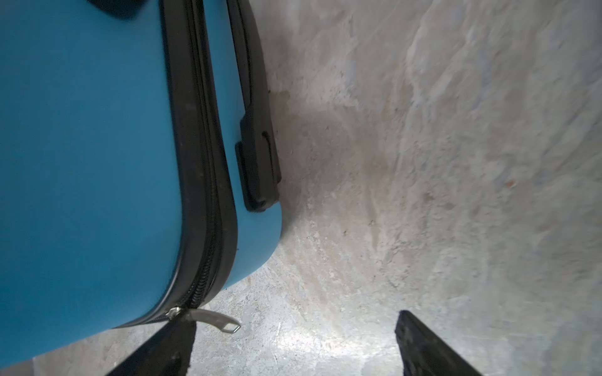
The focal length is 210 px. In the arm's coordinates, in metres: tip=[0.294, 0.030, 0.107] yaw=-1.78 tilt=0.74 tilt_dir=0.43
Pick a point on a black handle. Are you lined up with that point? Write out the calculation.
Black handle: pixel (259, 156)
Where the gripper would land, going straight down: (342, 276)
Gap right in the image ≈ -0.030 m
Gap up in the image ≈ 0.080 m
Image right, in the arm's axes = (cos(yaw), sin(yaw)) = (cos(-1.78), sin(-1.78)) = (-0.208, -0.978)
Image up, in the arm's axes = (-sin(yaw), cos(yaw)) = (0.978, -0.208)
Move = gap right * image right + gap up * image up = -0.030 * (-0.208, -0.978) + 0.080 * (0.978, -0.208) = (0.084, 0.013) m
New position = tip + move = (0.294, 0.030) + (0.084, 0.013) = (0.378, 0.043) m
Length of the move = sqrt(0.084^2 + 0.013^2) = 0.085 m
Lined up (within 0.02 m)? 0.085 >= 0.02, so no
